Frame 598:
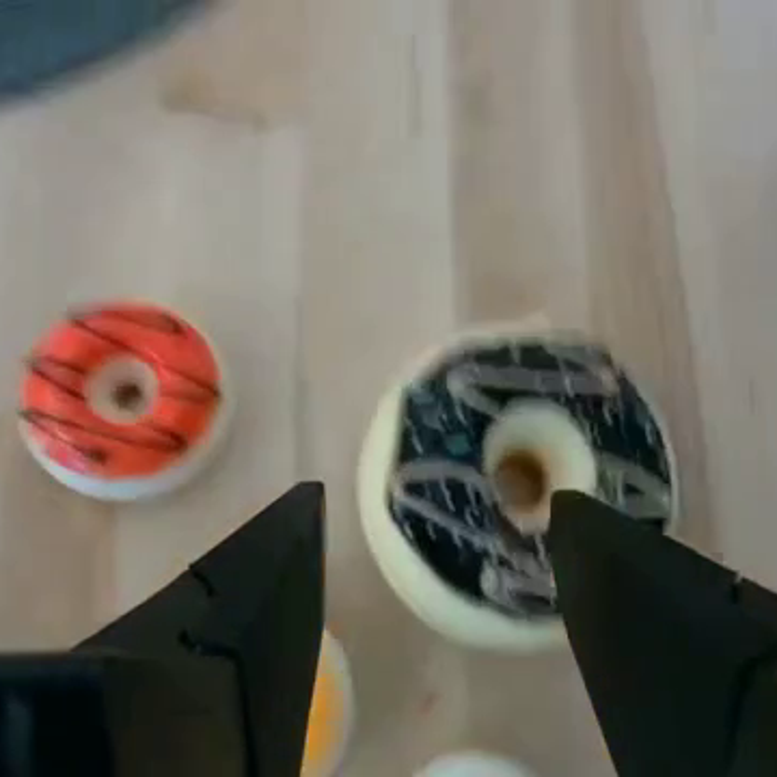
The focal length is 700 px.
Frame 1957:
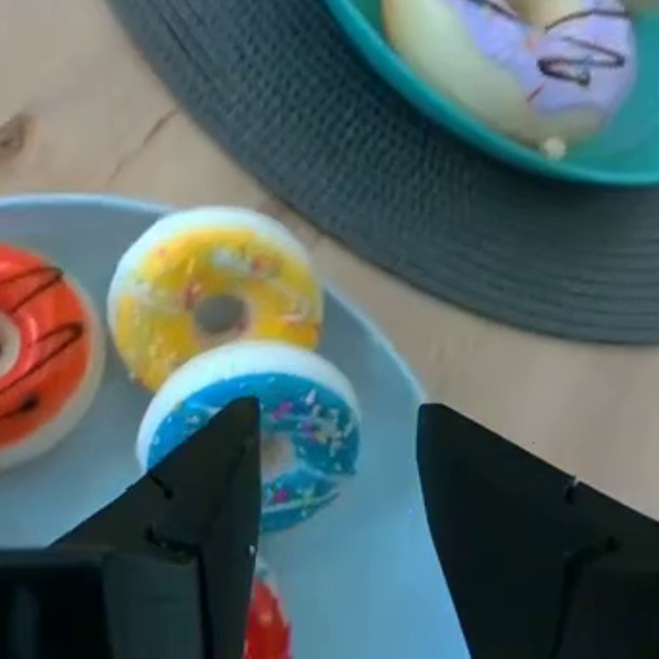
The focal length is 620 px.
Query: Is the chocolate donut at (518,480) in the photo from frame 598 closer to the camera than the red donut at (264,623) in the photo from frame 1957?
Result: nope
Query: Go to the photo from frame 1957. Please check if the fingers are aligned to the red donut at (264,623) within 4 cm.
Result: nope
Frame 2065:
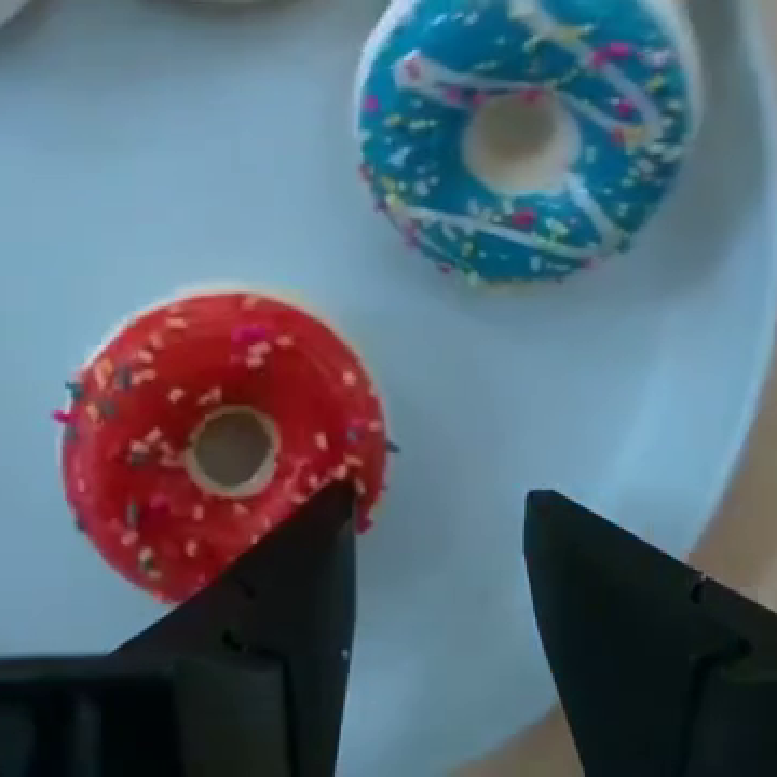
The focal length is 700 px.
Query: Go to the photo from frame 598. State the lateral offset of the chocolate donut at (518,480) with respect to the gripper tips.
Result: 2.3 cm to the right
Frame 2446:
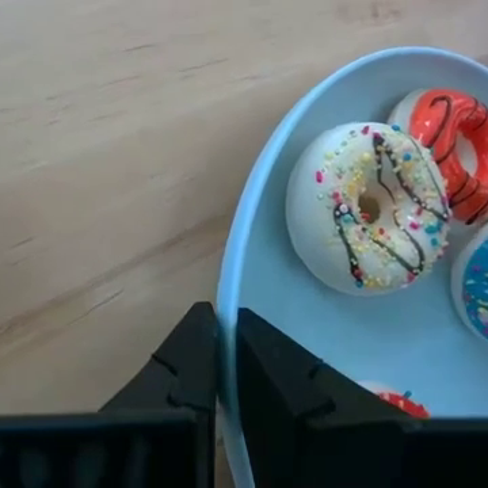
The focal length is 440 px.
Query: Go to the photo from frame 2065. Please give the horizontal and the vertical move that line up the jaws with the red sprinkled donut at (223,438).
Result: 3.7 cm to the left; 0.9 cm up
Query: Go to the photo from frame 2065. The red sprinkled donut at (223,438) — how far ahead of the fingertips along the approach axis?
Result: around 0.9 cm
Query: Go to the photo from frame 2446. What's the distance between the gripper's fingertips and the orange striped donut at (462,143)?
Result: around 9.5 cm
